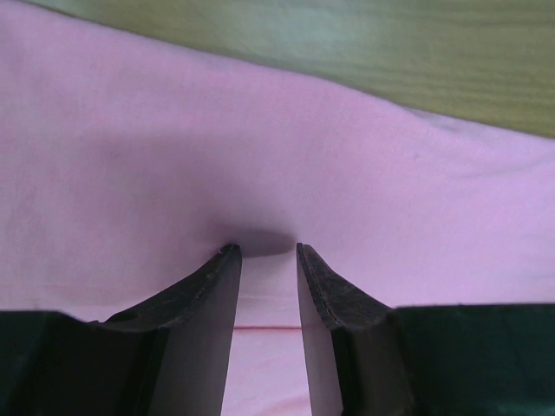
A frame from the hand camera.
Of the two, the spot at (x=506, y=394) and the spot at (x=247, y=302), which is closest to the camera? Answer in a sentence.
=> That would be the spot at (x=506, y=394).
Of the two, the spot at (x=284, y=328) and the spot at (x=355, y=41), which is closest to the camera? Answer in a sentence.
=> That would be the spot at (x=355, y=41).
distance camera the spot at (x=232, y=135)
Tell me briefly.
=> 0.128 meters from the camera.
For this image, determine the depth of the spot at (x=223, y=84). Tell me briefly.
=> Looks like 0.119 meters.
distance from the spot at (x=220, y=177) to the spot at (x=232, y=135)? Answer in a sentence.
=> I'd say 0.017 meters.
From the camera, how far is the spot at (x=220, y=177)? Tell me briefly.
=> About 0.134 meters from the camera.
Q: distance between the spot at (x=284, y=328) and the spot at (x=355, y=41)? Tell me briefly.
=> Estimated: 0.136 meters.
